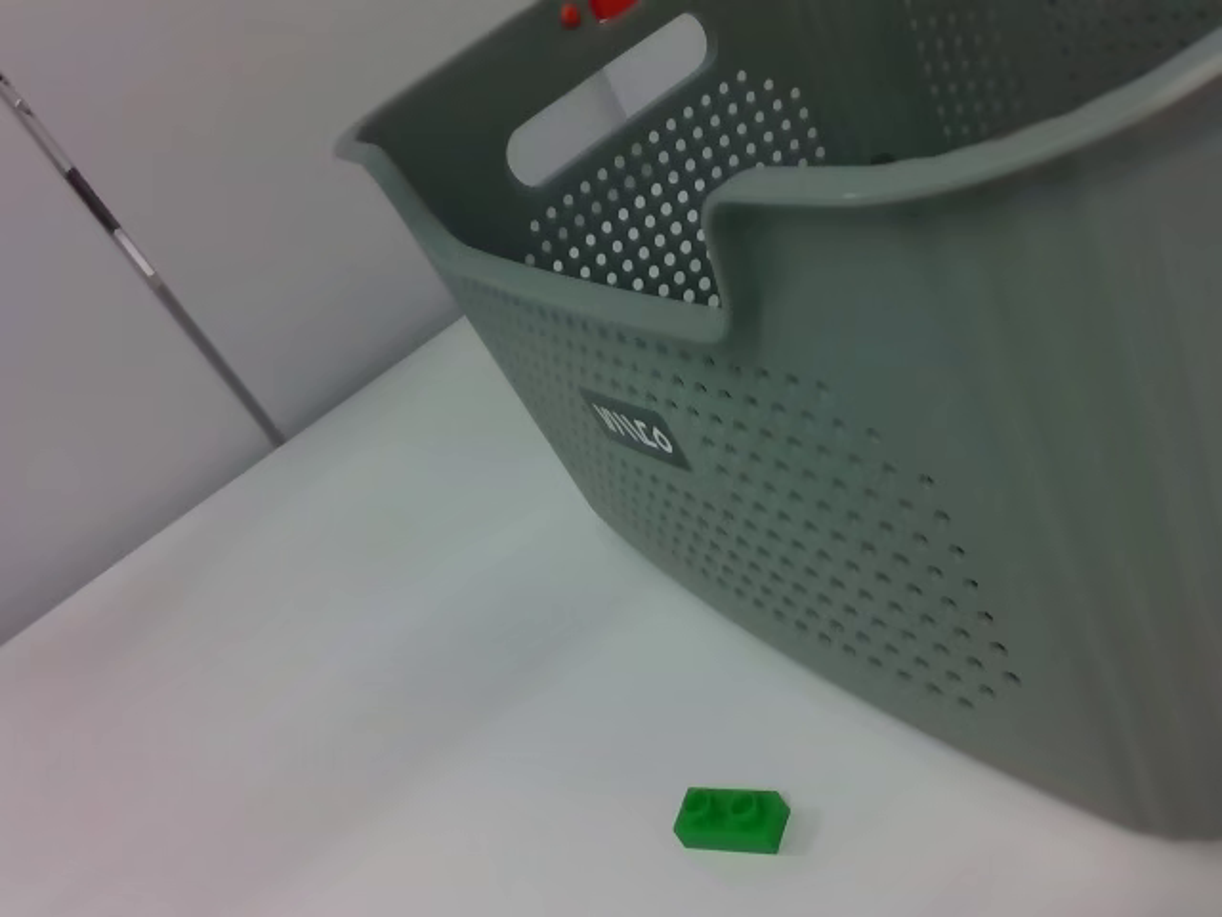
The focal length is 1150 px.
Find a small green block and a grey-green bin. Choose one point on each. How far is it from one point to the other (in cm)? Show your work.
Small green block: at (718, 820), depth ≈ 34.3 cm
Grey-green bin: at (927, 373), depth ≈ 21.2 cm
Offset in the image plane ≈ 12.5 cm
Depth offset = 34.3 − 21.2 = 13.1 cm
Distance = √(offset in the image plane² + depth offset²) = √(12.5² + 13.1²) = 18.1 cm
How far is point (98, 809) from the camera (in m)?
0.528
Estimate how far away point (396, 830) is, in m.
0.422
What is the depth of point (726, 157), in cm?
53.1
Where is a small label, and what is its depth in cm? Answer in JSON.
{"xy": [638, 428], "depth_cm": 34.7}
